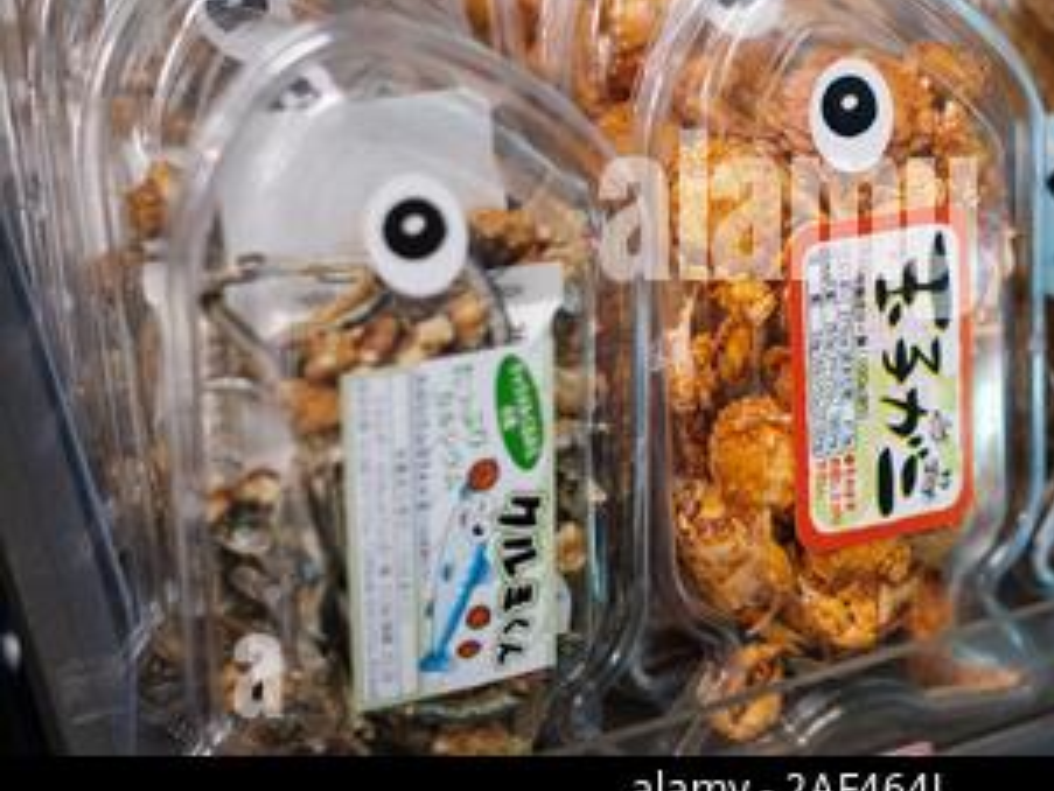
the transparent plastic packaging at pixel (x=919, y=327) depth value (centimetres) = 67
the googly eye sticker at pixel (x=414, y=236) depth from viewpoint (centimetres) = 61
